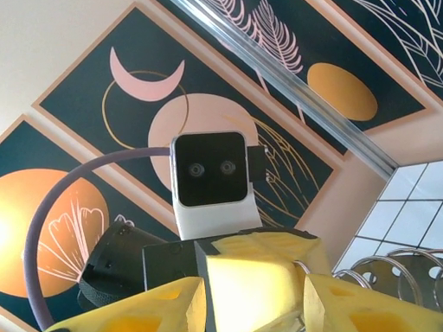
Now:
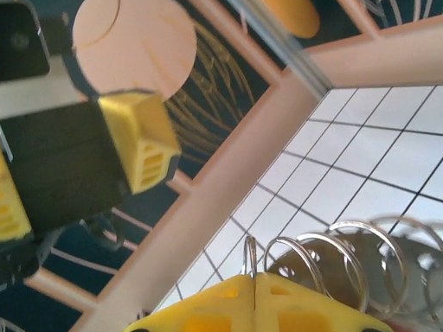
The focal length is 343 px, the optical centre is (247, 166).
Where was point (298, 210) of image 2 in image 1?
hidden
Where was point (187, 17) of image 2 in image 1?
[247, 115]
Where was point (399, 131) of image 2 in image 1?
out of view
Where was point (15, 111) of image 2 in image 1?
moved
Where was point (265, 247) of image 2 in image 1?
out of view
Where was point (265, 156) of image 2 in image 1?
[336, 243]
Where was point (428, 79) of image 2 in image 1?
out of view
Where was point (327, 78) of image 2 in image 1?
[391, 157]
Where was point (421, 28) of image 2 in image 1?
out of view
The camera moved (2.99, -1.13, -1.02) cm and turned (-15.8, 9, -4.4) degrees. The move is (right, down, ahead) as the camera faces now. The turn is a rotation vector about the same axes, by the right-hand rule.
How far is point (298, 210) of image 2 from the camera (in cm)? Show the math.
Same point in image 1: hidden, so can't triangulate
Estimated depth ≈ 63.3 cm
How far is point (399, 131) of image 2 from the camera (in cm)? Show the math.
Same point in image 1: out of view, so can't triangulate
Estimated depth ≈ 56.8 cm
